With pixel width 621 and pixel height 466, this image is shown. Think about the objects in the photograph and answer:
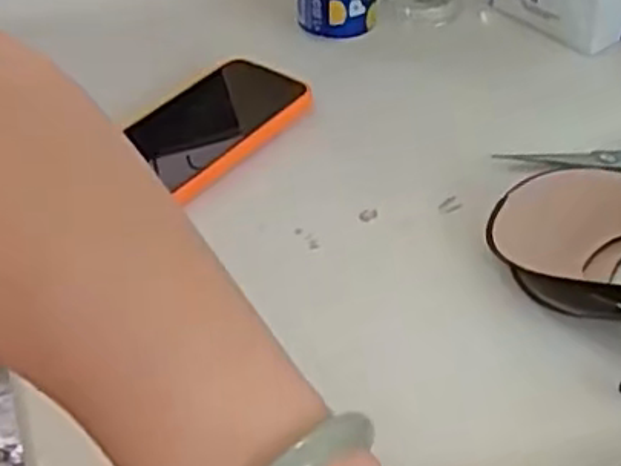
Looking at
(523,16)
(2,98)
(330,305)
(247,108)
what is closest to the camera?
(2,98)

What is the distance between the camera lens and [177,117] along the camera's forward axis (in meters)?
0.662

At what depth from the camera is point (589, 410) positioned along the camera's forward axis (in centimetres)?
42.2

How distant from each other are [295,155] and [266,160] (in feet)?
0.065

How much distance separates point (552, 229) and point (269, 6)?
1.305 feet

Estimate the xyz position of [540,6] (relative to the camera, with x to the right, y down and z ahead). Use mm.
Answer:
(192, -189, 693)

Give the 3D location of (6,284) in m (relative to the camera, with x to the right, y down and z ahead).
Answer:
(-0.086, 0.014, 0.263)

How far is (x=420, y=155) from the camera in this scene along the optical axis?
1.907 feet

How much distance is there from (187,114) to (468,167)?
220mm

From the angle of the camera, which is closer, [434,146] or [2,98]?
[2,98]

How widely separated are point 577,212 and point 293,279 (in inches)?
6.89

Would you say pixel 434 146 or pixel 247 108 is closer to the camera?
pixel 434 146

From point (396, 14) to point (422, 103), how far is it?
0.528 ft

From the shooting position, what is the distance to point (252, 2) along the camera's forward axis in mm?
796

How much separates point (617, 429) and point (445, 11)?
0.438m

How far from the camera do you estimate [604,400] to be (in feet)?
1.400

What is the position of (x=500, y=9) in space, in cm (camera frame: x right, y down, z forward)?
(17.1, -20.1, 75.3)

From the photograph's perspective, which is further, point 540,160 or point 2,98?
point 540,160

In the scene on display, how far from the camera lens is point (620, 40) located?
2.321 feet

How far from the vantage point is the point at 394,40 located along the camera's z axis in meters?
0.718

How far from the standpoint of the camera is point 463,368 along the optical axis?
459 mm

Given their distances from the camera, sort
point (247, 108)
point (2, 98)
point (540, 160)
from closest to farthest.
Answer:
point (2, 98), point (540, 160), point (247, 108)

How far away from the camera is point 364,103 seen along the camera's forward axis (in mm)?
629
